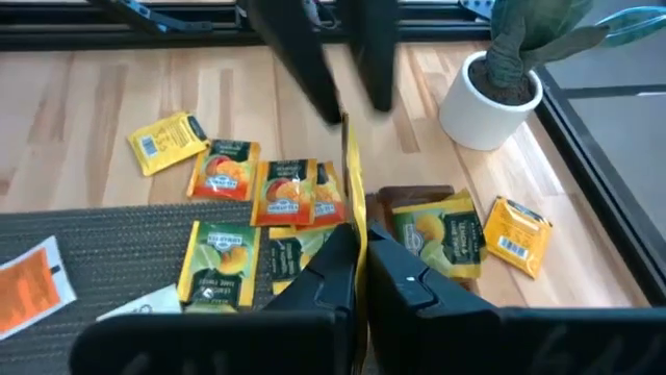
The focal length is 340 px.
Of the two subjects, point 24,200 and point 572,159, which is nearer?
point 24,200

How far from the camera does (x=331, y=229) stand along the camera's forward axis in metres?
0.342

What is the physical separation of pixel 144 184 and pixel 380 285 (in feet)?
1.118

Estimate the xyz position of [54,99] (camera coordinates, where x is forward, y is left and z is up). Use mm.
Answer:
(396, 327, 102)

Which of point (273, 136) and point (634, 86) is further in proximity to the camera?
point (634, 86)

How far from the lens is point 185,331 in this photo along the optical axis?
3.4 cm

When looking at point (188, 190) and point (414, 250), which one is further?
point (188, 190)

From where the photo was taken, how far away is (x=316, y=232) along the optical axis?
33.8 cm

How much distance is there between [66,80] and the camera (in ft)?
1.350

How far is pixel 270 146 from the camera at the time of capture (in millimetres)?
392

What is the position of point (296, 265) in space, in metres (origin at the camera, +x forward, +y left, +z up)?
(0.320, 0.033, -0.075)

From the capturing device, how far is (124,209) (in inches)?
13.16

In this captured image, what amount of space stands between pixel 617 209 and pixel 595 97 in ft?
6.095

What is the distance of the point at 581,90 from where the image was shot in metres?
1.823

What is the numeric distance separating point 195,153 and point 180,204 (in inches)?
2.43

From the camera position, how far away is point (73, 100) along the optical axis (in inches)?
15.66

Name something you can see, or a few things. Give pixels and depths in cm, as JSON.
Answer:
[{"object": "green-yellow sachet", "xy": [441, 240], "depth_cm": 29.4}, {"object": "brown wooden tray", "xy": [412, 198], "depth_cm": 31.2}, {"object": "white plant pot", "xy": [488, 104], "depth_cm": 35.9}]

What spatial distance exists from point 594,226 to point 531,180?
0.082m
